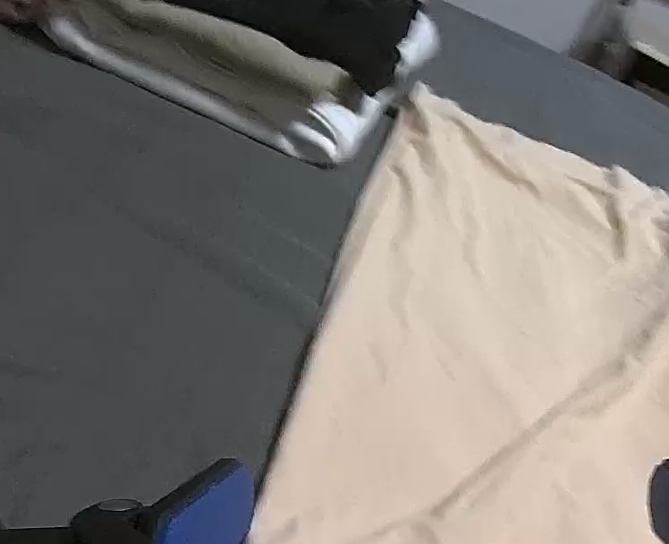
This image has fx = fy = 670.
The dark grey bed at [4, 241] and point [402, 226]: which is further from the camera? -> point [402, 226]
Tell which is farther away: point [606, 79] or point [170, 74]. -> point [606, 79]
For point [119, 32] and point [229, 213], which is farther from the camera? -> point [119, 32]
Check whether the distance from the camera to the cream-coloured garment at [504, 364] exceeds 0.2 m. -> yes
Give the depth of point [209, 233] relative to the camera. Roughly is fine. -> approx. 0.29 m
